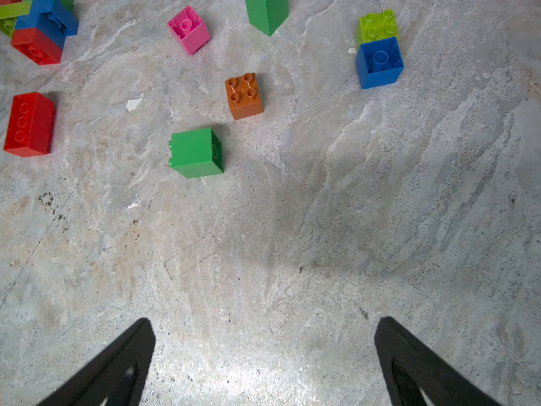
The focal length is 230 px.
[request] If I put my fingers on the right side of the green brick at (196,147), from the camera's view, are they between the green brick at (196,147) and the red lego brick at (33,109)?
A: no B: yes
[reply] A
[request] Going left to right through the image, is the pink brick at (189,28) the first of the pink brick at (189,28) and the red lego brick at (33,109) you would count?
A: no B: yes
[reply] A
